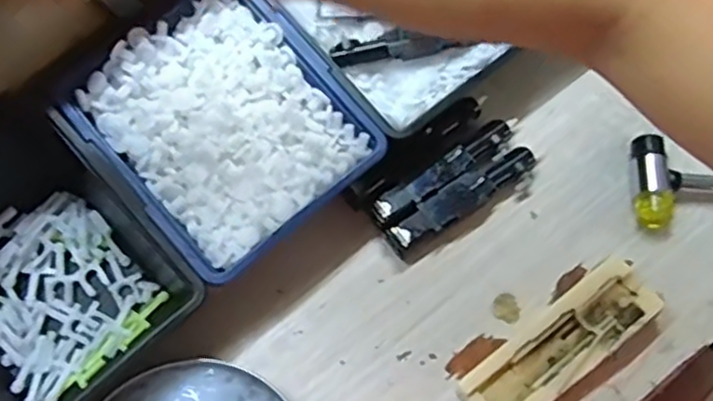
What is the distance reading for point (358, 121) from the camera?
0.43 metres

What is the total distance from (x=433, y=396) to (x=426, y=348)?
3.1cm

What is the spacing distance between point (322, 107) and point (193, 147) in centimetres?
8.6

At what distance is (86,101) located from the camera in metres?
0.41

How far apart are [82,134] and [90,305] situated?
111 mm

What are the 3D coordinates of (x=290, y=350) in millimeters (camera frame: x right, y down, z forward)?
(-43, 97, 424)

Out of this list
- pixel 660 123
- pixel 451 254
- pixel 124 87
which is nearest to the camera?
pixel 660 123

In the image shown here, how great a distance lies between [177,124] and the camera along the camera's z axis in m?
0.42

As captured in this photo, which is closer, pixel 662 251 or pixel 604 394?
pixel 604 394

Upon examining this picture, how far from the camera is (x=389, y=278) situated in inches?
17.60

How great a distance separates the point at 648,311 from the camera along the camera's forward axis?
0.42 metres

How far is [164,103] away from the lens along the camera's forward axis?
41.9 cm

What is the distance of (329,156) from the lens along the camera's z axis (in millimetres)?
427

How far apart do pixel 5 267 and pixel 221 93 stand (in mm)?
180

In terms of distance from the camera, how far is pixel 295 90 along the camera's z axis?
433 mm

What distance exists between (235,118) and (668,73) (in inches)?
10.24

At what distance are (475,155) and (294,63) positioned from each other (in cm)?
14.2

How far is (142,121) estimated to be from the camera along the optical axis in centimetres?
41.4

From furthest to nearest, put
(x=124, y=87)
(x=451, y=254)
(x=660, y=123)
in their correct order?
1. (x=451, y=254)
2. (x=124, y=87)
3. (x=660, y=123)

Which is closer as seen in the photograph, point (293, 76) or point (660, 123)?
point (660, 123)

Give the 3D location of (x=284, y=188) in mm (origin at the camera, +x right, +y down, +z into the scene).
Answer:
(-45, -7, 418)

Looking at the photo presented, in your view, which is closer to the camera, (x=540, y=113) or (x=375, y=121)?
(x=375, y=121)

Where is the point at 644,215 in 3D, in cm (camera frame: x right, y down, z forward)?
(20.0, 1.1, 46.5)
